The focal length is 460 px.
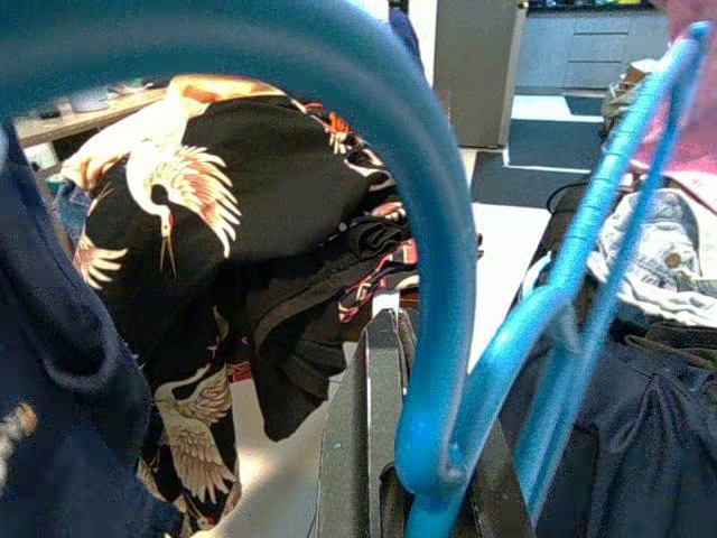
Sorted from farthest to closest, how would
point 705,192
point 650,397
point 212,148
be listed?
point 705,192, point 212,148, point 650,397

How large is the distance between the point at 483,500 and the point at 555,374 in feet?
0.181

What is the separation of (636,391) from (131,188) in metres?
0.446

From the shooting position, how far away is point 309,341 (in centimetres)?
40.8

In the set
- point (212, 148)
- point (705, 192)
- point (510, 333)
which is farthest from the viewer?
point (705, 192)

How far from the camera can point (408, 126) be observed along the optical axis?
0.048 m

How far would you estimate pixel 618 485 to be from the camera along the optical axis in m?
0.315

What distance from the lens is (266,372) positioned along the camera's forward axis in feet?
1.419

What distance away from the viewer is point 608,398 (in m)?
0.335

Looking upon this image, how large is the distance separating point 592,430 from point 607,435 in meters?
0.012

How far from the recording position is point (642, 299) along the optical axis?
44.3 cm

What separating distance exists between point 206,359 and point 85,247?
0.149 metres

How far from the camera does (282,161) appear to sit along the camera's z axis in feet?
1.451

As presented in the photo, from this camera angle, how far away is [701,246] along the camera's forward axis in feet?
1.661

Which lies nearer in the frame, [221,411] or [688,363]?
[688,363]

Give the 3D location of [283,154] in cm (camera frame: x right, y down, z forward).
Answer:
(-7.2, -10.8, 44.9)

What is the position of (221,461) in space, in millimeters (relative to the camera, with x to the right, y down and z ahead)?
(-139, 203, 465)

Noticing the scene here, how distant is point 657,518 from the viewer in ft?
0.996

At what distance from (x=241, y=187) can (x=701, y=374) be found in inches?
15.53

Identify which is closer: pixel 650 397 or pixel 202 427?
pixel 650 397

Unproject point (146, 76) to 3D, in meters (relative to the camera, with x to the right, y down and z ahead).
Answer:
(-0.020, -0.018, 0.044)

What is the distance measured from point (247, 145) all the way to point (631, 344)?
1.276ft

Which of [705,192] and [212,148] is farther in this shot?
[705,192]
